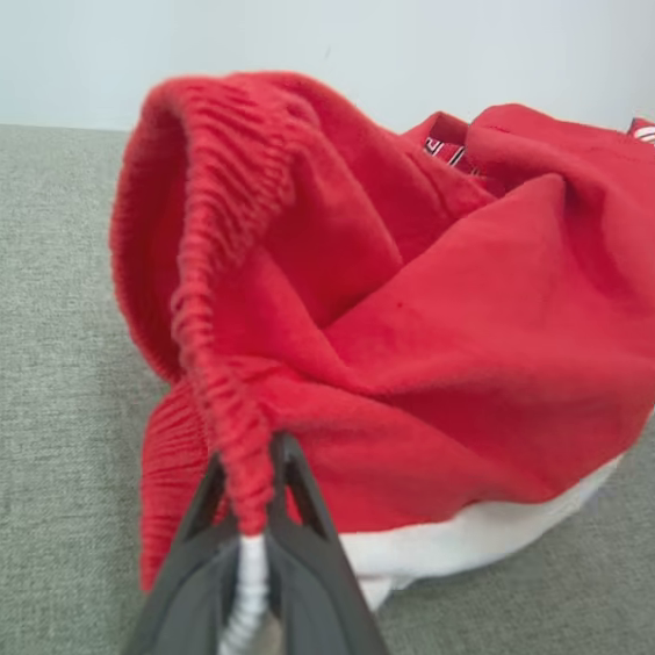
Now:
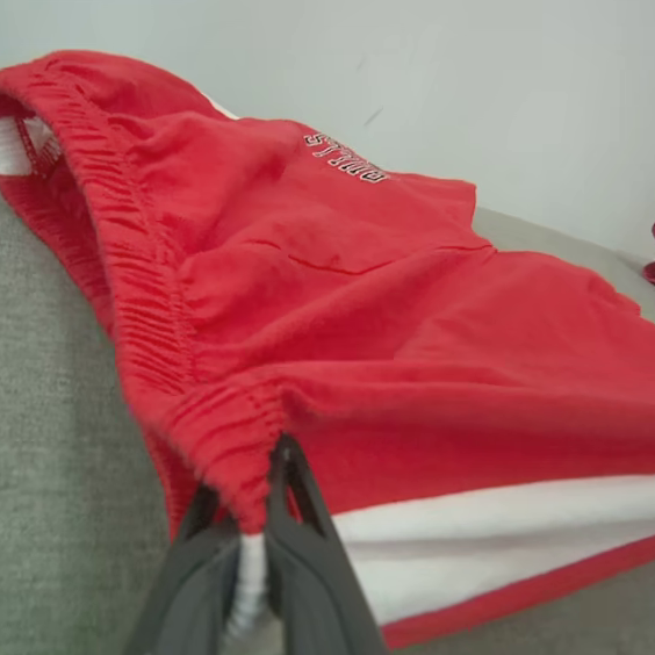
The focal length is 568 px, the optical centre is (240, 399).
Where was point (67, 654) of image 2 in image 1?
[85, 448]
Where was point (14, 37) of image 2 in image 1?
[19, 105]
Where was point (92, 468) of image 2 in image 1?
[94, 347]
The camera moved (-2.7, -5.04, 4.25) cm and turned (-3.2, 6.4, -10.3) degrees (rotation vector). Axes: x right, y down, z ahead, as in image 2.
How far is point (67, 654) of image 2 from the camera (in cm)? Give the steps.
In image 1: (85, 448)
Lens distortion: small
With the camera's turn undone = (85, 448) rotated by (3.2, -6.4, 10.3) degrees = (11, 382)
Parallax in y = 382 - 654 = -272 px
Pixels from centre = 382 - 399 = -17 px
Depth = (focal length · move down - pixels from centre · move ahead) / parallax = (568 · (-5.04) - (-17) · 4.25) / (-272) = (-2862.72 - (-72.25)) / (-272) = -2790.47 / (-272) = 10.3 cm
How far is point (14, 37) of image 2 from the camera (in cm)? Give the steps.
In image 1: (19, 105)
Lens distortion: too large to triangulate
Depth by eye ≈ 38.6 cm
